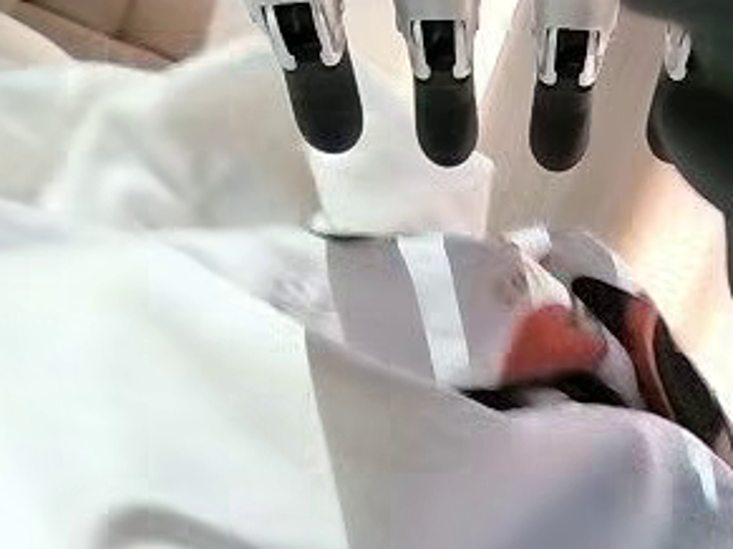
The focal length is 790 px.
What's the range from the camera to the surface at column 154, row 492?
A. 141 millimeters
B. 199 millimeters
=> A
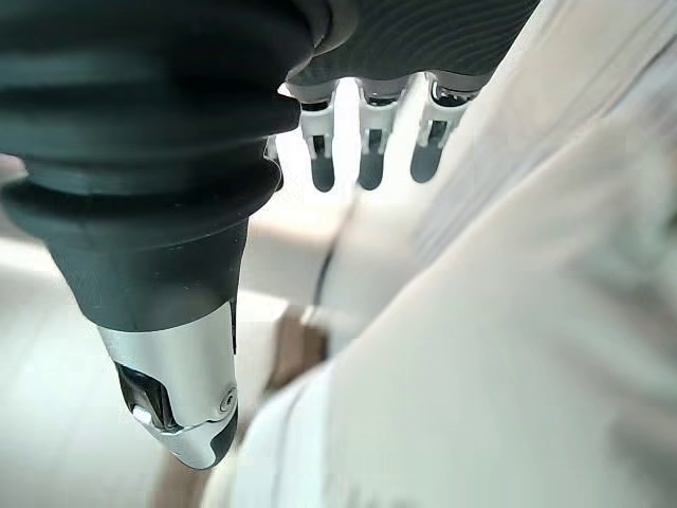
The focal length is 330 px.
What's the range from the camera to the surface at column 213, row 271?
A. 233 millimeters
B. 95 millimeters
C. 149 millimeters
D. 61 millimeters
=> D
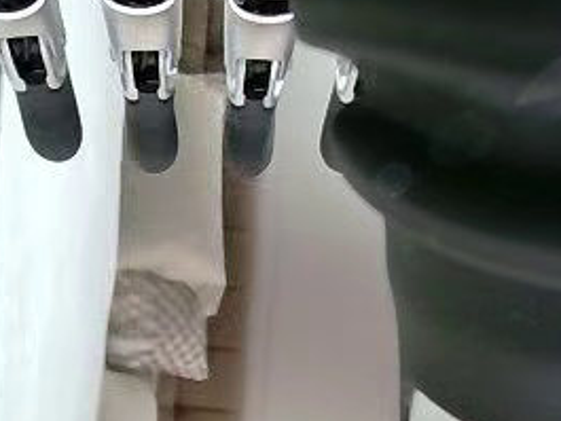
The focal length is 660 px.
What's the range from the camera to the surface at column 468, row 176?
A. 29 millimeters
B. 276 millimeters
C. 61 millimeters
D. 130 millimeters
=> C
